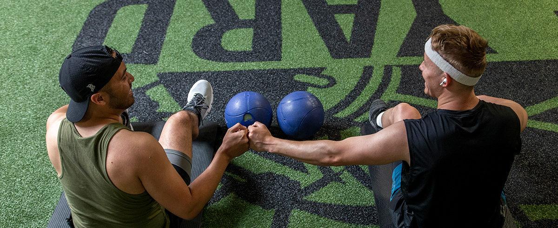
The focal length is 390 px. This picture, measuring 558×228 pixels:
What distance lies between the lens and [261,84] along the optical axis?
9.93ft

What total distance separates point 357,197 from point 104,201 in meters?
1.40

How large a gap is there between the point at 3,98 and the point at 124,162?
2096mm

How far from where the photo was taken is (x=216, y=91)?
2990 millimetres

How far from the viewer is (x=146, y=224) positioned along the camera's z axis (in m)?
1.80

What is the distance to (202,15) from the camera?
12.0 feet

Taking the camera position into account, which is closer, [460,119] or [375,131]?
[460,119]

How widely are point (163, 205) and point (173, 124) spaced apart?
0.72 metres

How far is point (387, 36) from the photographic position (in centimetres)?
346

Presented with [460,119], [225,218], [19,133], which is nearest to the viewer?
[460,119]

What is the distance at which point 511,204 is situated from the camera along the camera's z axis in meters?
2.32

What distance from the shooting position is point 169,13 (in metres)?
3.69

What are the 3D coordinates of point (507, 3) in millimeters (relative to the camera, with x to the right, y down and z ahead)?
(2192, -1066, 3791)

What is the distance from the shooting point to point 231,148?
2.16 metres

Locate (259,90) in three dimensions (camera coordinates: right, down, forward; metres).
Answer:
(-0.15, -0.17, 2.99)

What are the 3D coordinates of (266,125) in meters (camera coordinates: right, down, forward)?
(-0.08, 0.08, 2.54)

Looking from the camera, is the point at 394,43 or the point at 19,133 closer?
the point at 19,133

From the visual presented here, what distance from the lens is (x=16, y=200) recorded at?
2338mm

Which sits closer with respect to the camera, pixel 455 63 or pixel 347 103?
pixel 455 63

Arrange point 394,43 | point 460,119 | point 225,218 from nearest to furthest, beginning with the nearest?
1. point 460,119
2. point 225,218
3. point 394,43

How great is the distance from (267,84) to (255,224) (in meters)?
1.17

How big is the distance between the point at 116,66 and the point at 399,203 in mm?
1485

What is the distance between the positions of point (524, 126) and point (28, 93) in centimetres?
326
